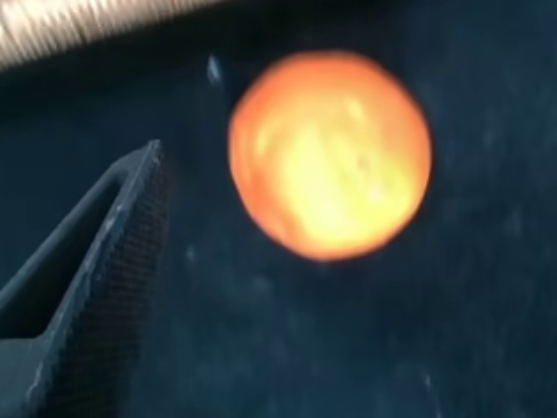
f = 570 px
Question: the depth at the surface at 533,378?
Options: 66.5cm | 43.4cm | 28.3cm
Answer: 28.3cm

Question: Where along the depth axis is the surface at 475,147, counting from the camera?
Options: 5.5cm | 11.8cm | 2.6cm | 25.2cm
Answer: 25.2cm

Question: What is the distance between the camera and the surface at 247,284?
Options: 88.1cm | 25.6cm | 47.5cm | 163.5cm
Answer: 25.6cm

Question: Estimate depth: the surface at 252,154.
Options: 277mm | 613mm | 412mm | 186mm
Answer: 186mm

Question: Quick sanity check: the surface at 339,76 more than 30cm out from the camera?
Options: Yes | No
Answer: No

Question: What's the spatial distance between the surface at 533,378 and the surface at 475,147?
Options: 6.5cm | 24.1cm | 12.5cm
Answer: 12.5cm

